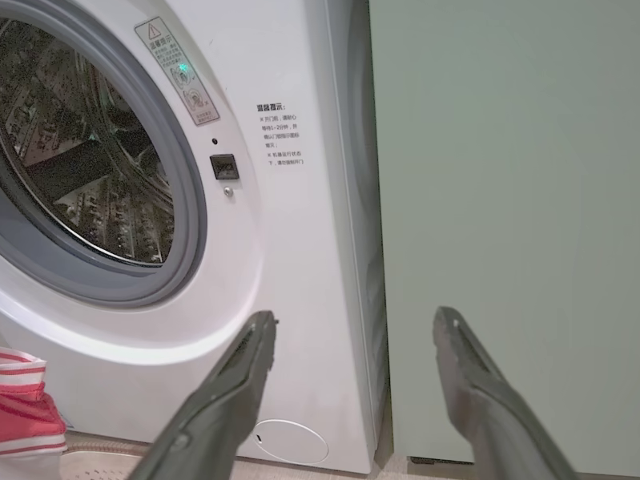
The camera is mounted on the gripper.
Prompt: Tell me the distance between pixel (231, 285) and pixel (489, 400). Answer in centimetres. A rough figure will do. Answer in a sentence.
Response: The estimated distance from pixel (489, 400) to pixel (231, 285) is 38 cm.

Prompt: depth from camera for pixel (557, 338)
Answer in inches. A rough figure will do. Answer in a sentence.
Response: In camera coordinates, pixel (557, 338) has a depth of 14 in.

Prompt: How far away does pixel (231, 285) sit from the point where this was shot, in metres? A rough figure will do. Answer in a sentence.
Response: Pixel (231, 285) has a depth from the camera of 0.43 m.

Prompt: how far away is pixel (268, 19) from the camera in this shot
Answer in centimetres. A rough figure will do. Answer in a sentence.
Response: In this image, the depth of pixel (268, 19) is roughly 27 cm.

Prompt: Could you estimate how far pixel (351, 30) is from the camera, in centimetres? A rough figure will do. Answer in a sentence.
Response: Along the camera's viewing axis, pixel (351, 30) is 28 cm out.

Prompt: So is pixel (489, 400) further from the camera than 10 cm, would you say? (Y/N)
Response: N

